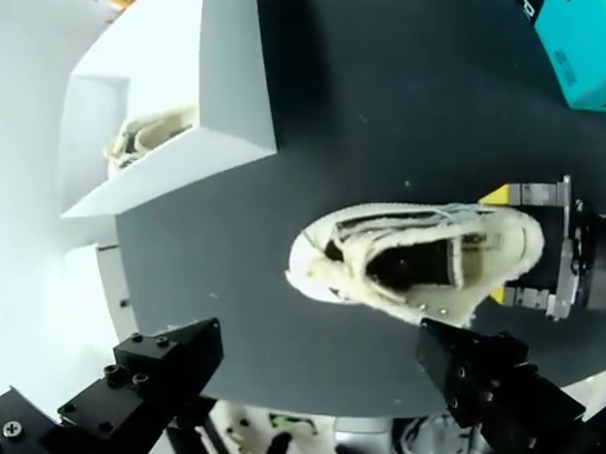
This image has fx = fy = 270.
Need depth of pixel x=373, y=253 from the camera. Give it in cm.
Answer: It's about 21.2 centimeters away.
Need depth of pixel x=112, y=274 from the camera. Give it in cm.
Answer: It's about 83.1 centimeters away.
Need depth of pixel x=308, y=250 from the camera. Give it in cm.
Answer: It's about 26.0 centimeters away.
Need depth of pixel x=254, y=192 from the camera. Give it in cm.
Answer: It's about 34.3 centimeters away.
Need depth of pixel x=114, y=169 from the camera. Give it in cm.
Answer: It's about 34.0 centimeters away.
Need depth of pixel x=273, y=226 from the camera. Give it in cm.
Answer: It's about 33.7 centimeters away.
